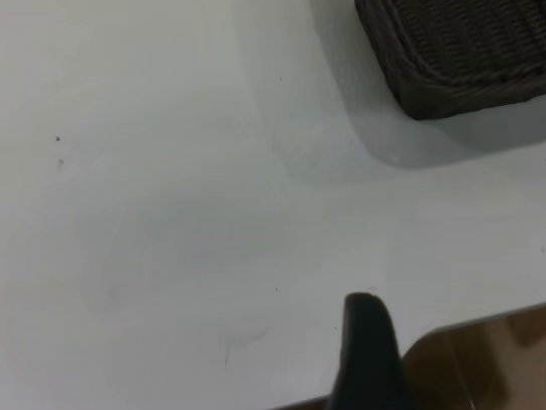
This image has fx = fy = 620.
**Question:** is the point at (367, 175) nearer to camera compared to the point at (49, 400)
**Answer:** No.

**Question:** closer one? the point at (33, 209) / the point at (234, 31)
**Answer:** The point at (33, 209).

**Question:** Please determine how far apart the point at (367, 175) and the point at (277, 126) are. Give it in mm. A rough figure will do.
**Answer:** About 80 millimetres.

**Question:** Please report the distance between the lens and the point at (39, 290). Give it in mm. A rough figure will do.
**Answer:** About 427 millimetres.

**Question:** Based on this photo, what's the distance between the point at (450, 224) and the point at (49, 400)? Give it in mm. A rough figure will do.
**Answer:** About 297 millimetres.

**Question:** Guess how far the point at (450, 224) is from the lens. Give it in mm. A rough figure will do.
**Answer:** About 449 millimetres.

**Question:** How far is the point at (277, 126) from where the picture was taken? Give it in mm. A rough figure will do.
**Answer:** About 482 millimetres.

